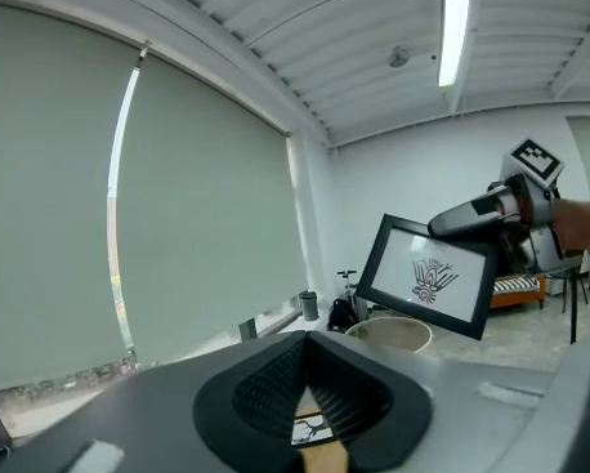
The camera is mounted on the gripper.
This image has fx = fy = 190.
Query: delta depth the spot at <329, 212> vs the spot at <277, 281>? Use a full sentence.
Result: The front-to-back separation from the spot at <277, 281> back to the spot at <329, 212> is 0.81 m.
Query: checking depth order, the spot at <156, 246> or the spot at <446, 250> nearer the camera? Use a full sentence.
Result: In the depth comparison of the spot at <156, 246> and the spot at <446, 250>, the closer one is the spot at <446, 250>.
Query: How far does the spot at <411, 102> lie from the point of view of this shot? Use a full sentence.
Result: In this image, the depth of the spot at <411, 102> is roughly 2.13 m.
